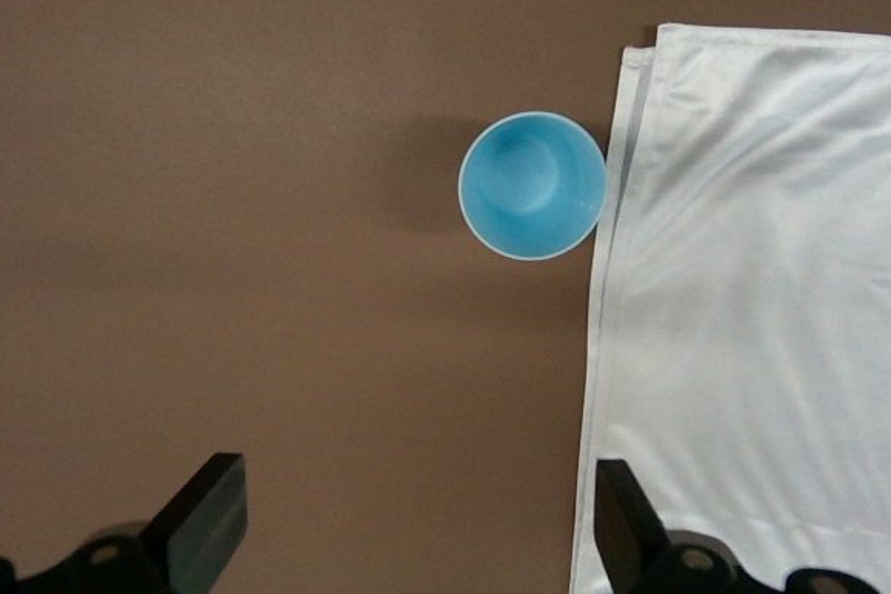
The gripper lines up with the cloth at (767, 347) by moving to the right.
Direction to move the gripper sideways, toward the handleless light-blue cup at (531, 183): right.
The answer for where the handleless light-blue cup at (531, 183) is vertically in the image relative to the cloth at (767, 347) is up.
